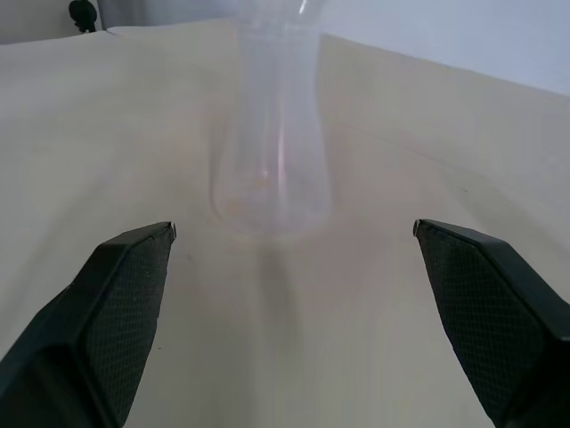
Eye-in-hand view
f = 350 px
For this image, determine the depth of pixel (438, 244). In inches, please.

About 3.5 in

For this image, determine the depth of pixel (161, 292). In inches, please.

About 3.6 in

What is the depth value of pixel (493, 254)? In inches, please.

About 2.8 in

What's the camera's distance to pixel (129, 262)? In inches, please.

About 2.8 in

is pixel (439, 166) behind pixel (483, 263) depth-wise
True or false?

True

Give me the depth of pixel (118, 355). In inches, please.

About 2.6 in

